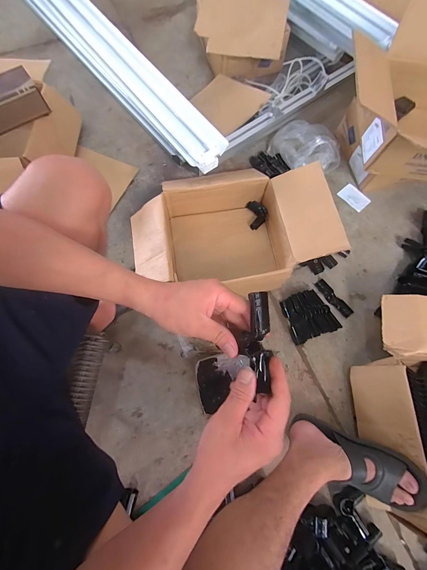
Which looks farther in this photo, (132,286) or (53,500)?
(53,500)

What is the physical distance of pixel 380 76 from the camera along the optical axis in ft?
2.46

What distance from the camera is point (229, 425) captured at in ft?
0.94

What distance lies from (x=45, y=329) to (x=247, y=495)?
1.532 ft

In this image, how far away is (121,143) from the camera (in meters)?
0.94

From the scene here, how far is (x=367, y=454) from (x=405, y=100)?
101.1 cm

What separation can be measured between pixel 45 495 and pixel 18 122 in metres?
0.94

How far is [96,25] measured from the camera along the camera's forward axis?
901 mm

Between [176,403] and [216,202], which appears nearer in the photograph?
[176,403]

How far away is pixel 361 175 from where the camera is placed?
904 millimetres

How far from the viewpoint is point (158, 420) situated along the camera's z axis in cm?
68.7

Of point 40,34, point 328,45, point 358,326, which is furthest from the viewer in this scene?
point 40,34

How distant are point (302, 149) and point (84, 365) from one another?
0.83 metres

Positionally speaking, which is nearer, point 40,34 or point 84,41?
point 84,41

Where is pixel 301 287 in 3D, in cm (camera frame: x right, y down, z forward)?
(26.7, 0.6, 81.3)

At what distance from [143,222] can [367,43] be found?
29.54 inches

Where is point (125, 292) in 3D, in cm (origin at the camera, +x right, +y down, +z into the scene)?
(-10.7, 0.9, 31.9)

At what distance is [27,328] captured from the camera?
15.86 inches

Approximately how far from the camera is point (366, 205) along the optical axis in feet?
3.04

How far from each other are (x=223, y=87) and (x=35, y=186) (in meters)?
0.92

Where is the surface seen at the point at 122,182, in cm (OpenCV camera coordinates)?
(-30.6, -34.5, 88.3)

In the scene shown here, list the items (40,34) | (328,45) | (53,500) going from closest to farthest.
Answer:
(53,500) < (328,45) < (40,34)

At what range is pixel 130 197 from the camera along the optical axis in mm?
878
